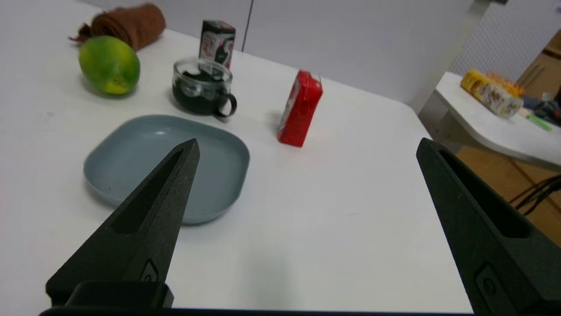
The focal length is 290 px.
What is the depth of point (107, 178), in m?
0.25
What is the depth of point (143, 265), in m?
0.07
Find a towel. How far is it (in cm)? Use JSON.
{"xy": [127, 23], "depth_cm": 42.7}
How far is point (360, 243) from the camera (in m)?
0.28
